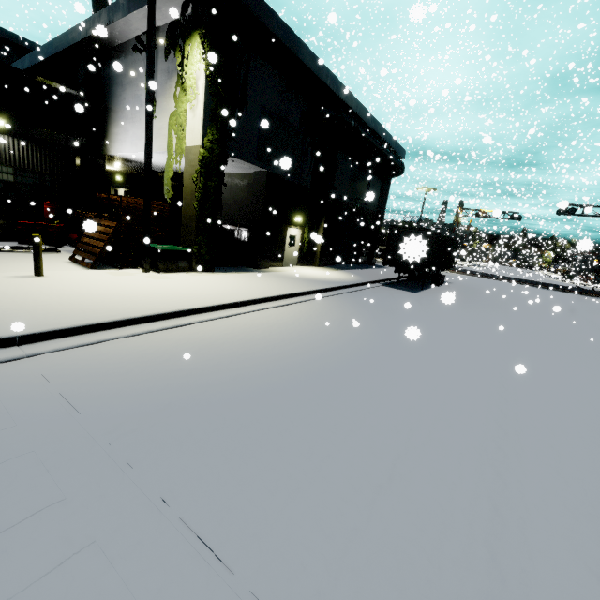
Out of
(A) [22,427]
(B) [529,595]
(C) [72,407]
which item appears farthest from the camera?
(C) [72,407]

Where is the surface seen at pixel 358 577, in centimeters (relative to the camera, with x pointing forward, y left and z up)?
(234, -46, -216)

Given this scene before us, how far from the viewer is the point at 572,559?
2715mm

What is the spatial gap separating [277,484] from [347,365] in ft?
11.1

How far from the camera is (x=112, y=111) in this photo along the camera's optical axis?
15758 mm

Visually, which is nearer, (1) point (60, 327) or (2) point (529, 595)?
(2) point (529, 595)

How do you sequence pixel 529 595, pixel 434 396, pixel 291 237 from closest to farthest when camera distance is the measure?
pixel 529 595 < pixel 434 396 < pixel 291 237

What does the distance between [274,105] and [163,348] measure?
1379 cm

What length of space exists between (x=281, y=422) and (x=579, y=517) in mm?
3414

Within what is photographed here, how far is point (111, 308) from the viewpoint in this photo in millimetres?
6789

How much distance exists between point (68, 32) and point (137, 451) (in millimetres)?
22059

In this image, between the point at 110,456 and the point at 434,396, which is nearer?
the point at 110,456

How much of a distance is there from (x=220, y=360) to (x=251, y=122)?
12.4 metres

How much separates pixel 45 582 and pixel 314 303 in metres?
9.68

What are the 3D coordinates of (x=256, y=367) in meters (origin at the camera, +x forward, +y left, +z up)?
(5.57, 0.81, -1.24)

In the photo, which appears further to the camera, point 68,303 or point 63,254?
point 63,254

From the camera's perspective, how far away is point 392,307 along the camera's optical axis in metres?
12.5

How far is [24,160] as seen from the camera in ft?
47.7

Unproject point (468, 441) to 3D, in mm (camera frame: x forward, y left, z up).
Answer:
(4227, -2371, -1988)

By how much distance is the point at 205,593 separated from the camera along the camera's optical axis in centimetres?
210

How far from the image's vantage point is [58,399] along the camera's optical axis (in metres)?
3.91

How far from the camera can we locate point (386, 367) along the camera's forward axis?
6.38 meters

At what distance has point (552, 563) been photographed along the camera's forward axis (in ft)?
8.68
